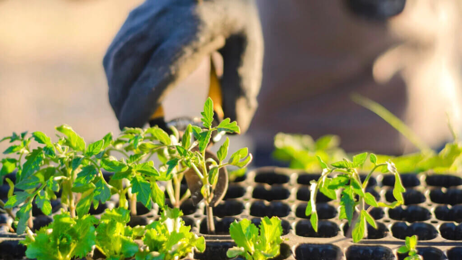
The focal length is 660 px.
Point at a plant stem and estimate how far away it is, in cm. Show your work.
Pixel: (210, 220)
Opposite edges: (207, 203), (211, 234)
Span in pixels = √((211 − 207)² + (234 − 203)²) = 31 px
Actual span ≈ 2.4 cm
Distance = focal length × actual span ÷ span in pixels = 660 × 2.4 ÷ 31 = 51.1 cm
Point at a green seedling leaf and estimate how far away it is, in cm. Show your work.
Pixel: (141, 190)
Opposite edges: (135, 175), (150, 209)
Span in pixels = √((150 − 135)² + (209 − 175)²) = 37 px
Actual span ≈ 2.4 cm
Distance = focal length × actual span ÷ span in pixels = 660 × 2.4 ÷ 37 = 42.8 cm
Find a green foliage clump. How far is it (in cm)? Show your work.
Pixel: (352, 192)
Opposite edges: (308, 201), (401, 183)
Span in pixels = √((401 − 308)² + (201 − 183)²) = 95 px
Actual span ≈ 6.2 cm
Distance = focal length × actual span ÷ span in pixels = 660 × 6.2 ÷ 95 = 43.1 cm
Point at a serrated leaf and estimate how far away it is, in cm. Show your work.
Pixel: (348, 203)
Opposite edges: (345, 188), (350, 224)
Span in pixels = √((350 − 345)² + (224 − 188)²) = 36 px
Actual span ≈ 2.3 cm
Distance = focal length × actual span ÷ span in pixels = 660 × 2.3 ÷ 36 = 42.2 cm
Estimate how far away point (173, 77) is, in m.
0.637
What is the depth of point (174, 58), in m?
0.638
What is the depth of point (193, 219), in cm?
55.5
